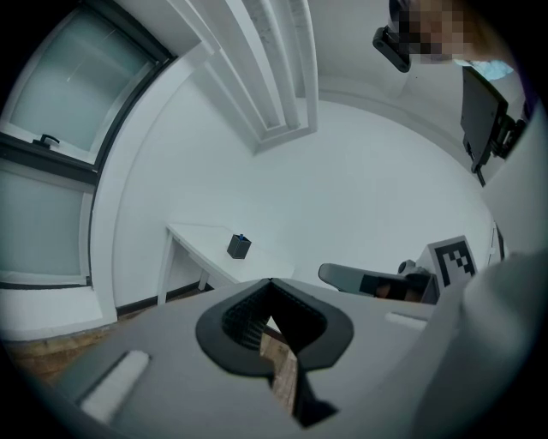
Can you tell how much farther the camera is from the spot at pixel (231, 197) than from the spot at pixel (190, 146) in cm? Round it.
57 cm
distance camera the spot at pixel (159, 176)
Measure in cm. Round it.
55 cm
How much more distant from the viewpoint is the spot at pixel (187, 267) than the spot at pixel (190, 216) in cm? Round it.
18 cm
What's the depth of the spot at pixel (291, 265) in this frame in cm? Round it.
105 cm
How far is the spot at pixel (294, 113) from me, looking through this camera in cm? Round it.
101 cm
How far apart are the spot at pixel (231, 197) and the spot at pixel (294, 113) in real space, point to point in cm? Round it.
100 cm
